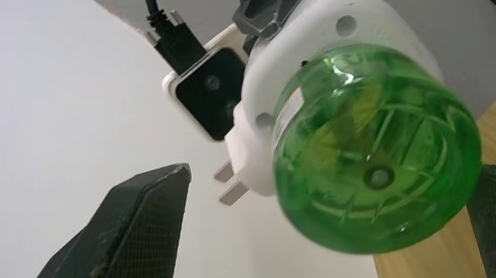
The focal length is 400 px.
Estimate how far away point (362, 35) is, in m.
0.12
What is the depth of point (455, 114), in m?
0.08
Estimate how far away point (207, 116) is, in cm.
22.8
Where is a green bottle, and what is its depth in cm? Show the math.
Pixel: (378, 150)
Edge pixels: (274, 149), (480, 149)
Span in pixels = 480 − 274 = 206 px
Real span ≈ 4.4 cm
Distance = focal length × real span ÷ span in pixels = 400 × 4.4 ÷ 206 = 8.5 cm
